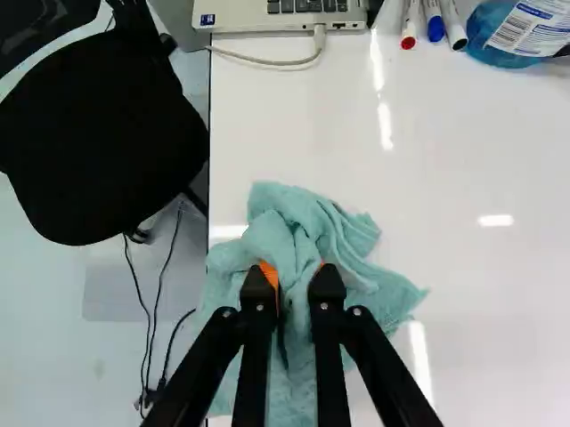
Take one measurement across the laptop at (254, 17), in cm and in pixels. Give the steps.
Physical span ~ 21.9 cm
Endpoints: (191, 17), (367, 17)
Span in the image = 367 - 191 = 176 px
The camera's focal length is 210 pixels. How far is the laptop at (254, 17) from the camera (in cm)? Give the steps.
Depth = focal length * physical span / span in the image = 210 * 21.9 / 176 = 26.1 cm
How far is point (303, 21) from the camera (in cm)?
25.8
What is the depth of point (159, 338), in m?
0.920
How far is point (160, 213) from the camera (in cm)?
102.3
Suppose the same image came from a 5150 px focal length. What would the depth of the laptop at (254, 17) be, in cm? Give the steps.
Depth = focal length * physical span / span in the image = 5150 * 21.9 / 176 = 640.8 cm
